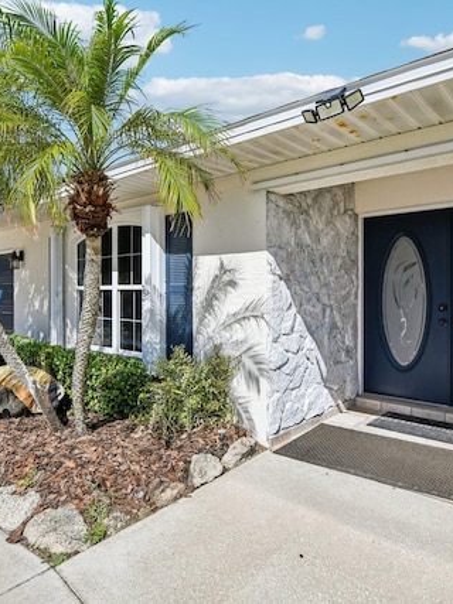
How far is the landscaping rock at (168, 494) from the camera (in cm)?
397.1
